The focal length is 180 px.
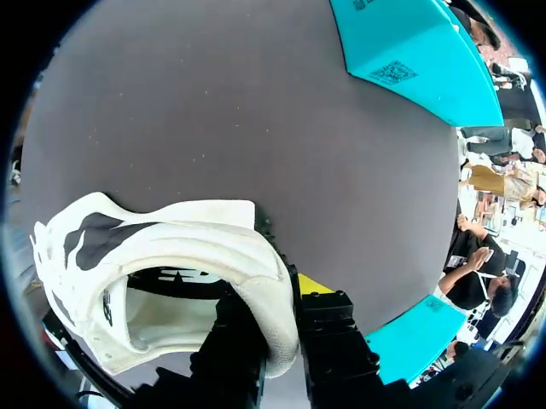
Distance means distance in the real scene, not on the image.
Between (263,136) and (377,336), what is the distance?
0.371 m

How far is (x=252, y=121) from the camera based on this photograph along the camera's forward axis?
14.0 centimetres

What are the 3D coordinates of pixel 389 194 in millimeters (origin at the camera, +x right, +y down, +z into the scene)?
(129, -19, 196)

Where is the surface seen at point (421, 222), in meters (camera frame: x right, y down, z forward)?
(0.221, 0.021, 0.230)

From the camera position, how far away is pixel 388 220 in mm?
203

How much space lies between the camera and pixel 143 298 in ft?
0.321

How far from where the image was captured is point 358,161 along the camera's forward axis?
6.90 inches

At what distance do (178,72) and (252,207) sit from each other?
0.152m

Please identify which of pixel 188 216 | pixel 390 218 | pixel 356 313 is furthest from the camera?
pixel 356 313

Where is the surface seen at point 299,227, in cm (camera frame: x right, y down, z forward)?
(1.3, 1.7, 17.1)

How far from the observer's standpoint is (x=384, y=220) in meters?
0.201

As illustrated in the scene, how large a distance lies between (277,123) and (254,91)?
3.8cm

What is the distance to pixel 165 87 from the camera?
0.109 metres

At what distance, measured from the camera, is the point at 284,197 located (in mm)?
161

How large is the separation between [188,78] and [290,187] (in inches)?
5.74

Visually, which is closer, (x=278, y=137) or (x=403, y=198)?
(x=278, y=137)

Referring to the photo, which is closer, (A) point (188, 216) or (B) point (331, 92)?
(A) point (188, 216)

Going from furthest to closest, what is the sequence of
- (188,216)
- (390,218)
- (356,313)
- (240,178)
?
(356,313) → (390,218) → (240,178) → (188,216)

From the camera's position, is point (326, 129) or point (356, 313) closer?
point (326, 129)

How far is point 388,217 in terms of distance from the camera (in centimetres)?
20.3

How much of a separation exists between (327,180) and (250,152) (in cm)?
7.6

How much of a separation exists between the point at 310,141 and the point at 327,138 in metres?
0.018

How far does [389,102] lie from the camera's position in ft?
0.569
